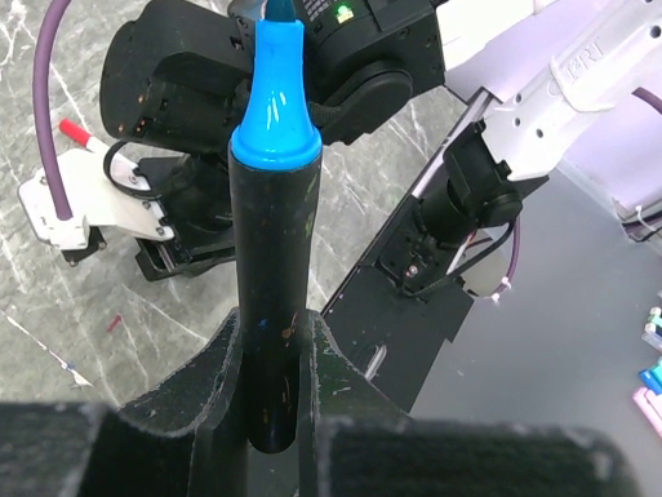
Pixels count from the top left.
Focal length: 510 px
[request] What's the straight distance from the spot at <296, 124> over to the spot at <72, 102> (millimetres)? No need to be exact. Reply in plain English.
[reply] From the spot at <296, 124> to the spot at <72, 102> it is 473 mm.
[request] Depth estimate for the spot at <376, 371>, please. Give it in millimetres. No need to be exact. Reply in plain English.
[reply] The camera depth at the spot at <376, 371> is 468 mm.
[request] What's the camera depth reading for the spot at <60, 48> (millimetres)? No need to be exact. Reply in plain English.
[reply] The distance from the camera to the spot at <60, 48> is 493 mm.
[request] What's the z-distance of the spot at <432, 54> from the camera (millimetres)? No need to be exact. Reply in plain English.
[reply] The spot at <432, 54> has a depth from the camera of 248 mm.
